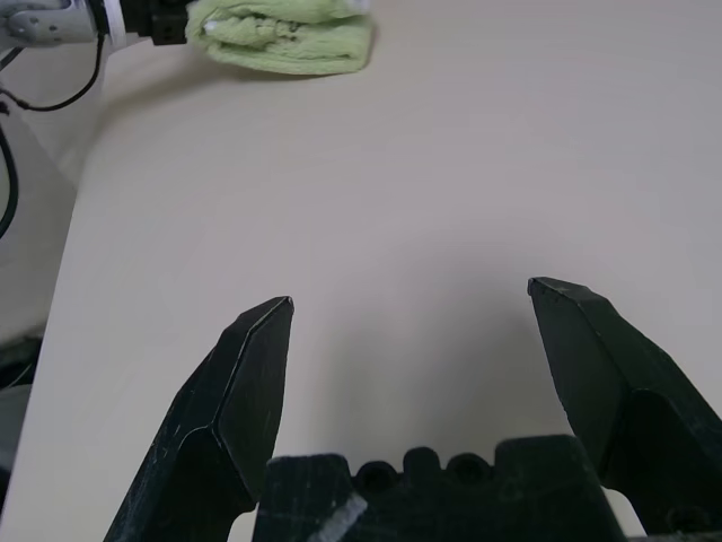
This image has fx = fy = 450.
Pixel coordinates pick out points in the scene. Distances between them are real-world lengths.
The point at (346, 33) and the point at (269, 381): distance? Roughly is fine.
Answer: 339 mm
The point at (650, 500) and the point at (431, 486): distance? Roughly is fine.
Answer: 44 mm
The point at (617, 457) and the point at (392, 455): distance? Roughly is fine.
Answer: 86 mm
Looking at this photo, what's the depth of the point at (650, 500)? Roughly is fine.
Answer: 76 mm
